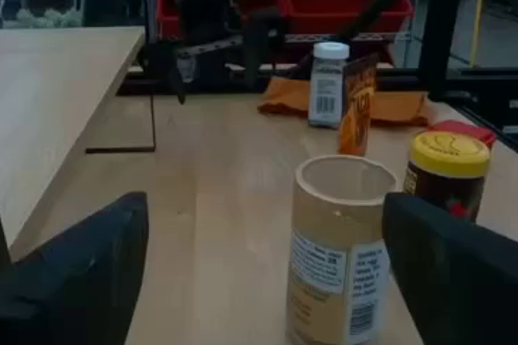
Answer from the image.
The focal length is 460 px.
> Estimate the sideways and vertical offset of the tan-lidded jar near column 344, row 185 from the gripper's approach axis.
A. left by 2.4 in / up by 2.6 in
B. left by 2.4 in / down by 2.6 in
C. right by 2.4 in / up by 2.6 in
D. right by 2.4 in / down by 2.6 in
D
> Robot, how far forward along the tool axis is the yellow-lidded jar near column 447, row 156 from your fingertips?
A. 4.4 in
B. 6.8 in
B
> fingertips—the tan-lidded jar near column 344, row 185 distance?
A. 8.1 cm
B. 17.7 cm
B
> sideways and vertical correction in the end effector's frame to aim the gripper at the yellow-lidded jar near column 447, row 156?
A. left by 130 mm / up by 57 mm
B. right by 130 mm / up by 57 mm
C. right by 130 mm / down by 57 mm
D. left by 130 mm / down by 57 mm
C
